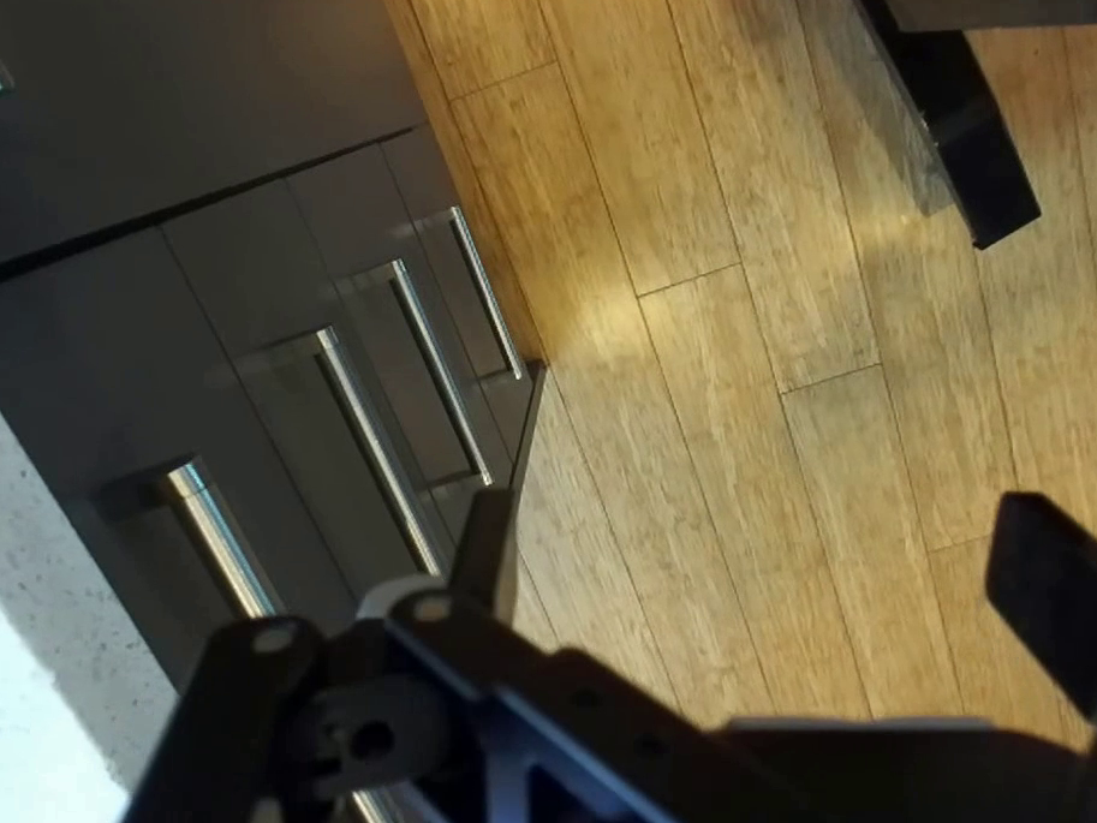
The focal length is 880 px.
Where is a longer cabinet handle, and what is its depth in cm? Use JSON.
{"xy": [403, 282], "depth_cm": 57.8}
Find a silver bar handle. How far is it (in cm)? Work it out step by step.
Pixel: (457, 214)
Edge pixels: (451, 207), (520, 378)
Size in the image = √((520 − 451)² + (378 − 207)²) = 184 px
True size ≈ 17.2 cm
Distance = focal length × true size ÷ size in the image = 880 × 17.2 ÷ 184 = 82.3 cm
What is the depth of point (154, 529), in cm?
31.1
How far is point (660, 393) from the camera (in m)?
1.166
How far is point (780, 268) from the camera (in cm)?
110.0
